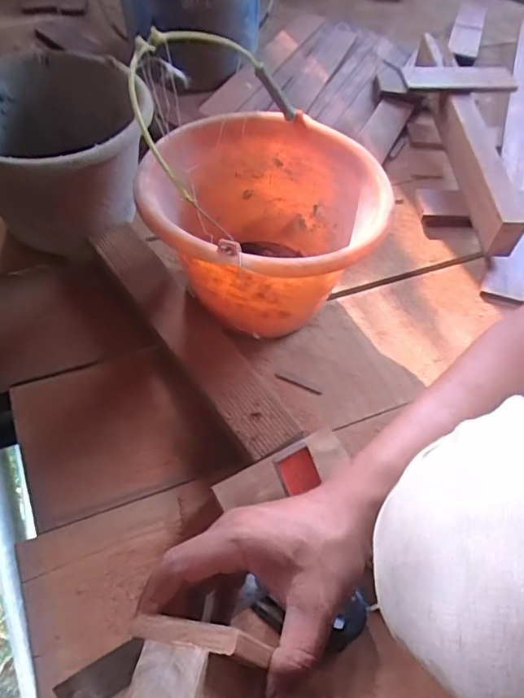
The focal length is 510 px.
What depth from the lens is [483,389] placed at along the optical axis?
34.9cm

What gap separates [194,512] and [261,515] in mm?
288

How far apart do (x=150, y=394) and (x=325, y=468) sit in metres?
0.233

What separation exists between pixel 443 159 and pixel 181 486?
0.747m

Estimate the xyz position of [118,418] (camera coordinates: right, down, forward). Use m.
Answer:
(-0.178, 0.086, 0.634)

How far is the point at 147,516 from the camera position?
22.02 inches

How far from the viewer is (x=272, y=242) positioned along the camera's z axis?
795 mm

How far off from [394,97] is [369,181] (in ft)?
1.636

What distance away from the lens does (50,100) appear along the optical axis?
770mm

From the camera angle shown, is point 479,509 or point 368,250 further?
point 368,250

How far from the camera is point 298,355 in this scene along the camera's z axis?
0.695 meters

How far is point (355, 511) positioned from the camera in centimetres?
31.1

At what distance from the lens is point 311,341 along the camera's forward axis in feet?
2.328

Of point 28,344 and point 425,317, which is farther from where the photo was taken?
point 425,317

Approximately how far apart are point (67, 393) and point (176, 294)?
7.48 inches

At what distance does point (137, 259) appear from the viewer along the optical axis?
2.366 ft

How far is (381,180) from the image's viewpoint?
2.031 feet

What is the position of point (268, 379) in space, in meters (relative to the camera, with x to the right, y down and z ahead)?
(0.008, 0.040, 0.664)

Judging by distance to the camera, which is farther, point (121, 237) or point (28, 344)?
point (121, 237)

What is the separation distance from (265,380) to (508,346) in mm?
350

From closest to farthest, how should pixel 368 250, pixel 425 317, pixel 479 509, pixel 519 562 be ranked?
pixel 519 562, pixel 479 509, pixel 368 250, pixel 425 317

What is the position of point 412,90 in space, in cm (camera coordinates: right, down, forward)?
(28.1, -48.1, 95.3)

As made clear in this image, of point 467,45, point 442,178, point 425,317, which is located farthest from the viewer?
point 467,45
